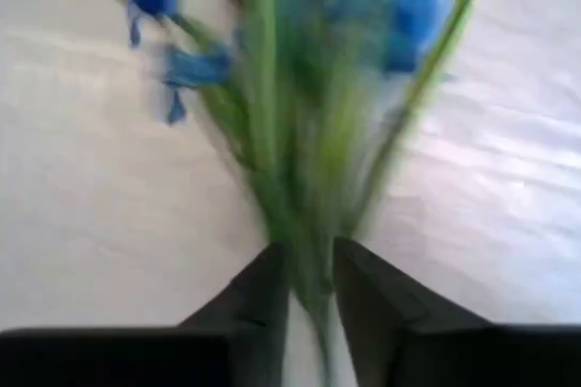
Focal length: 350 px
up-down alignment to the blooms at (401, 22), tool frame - 0.073 m up
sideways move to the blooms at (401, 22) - 0.047 m right
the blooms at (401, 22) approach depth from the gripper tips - 0.089 m
